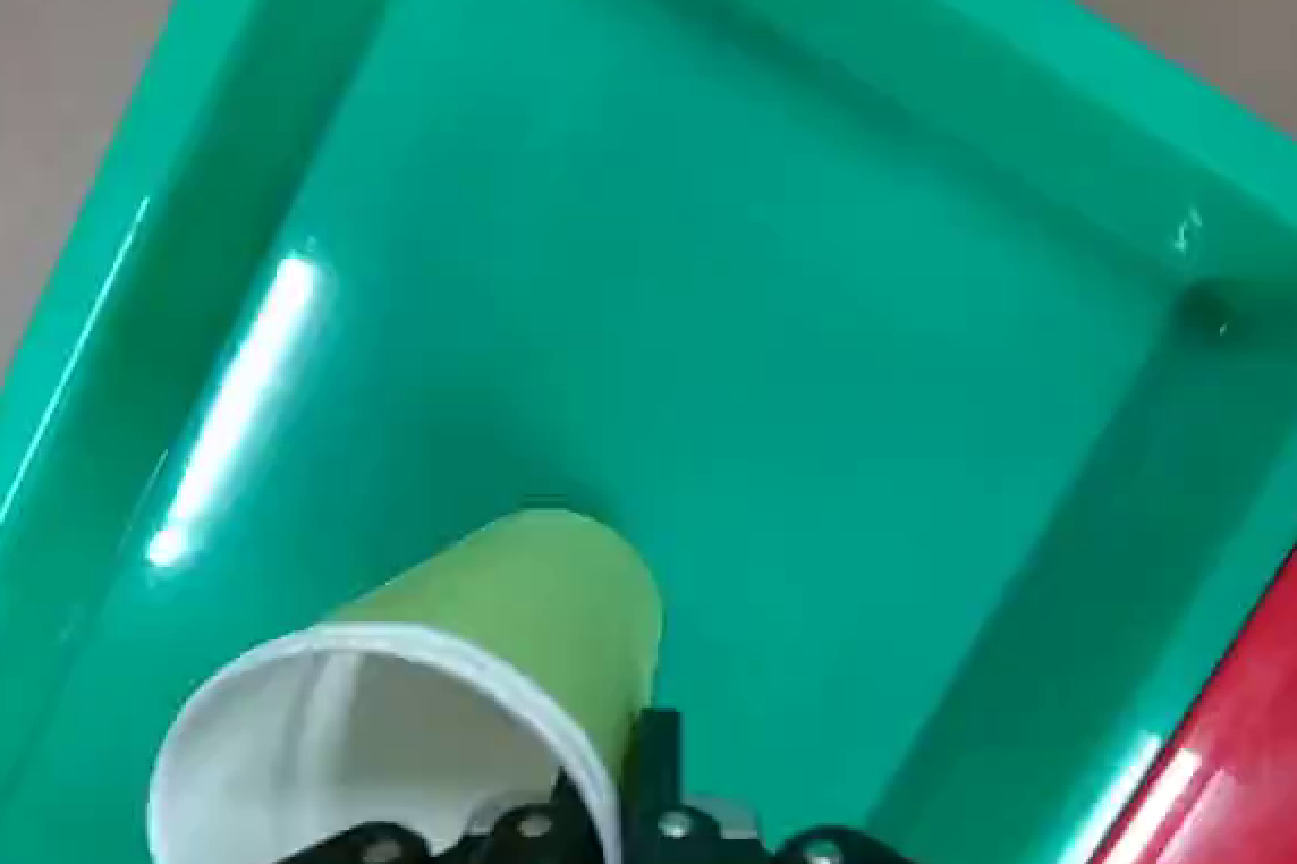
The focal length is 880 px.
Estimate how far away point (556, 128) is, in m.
0.197
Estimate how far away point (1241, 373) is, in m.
0.198
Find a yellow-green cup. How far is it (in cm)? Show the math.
Position in the image: (490, 672)
Edge pixels: (213, 677), (619, 763)
Size in the image = √((619 − 213)² + (763 − 677)²) = 415 px
Actual size ≈ 5.5 cm
Depth = focal length × actual size / size in the image = 880 × 5.5 / 415 = 11.7 cm
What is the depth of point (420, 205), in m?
0.198
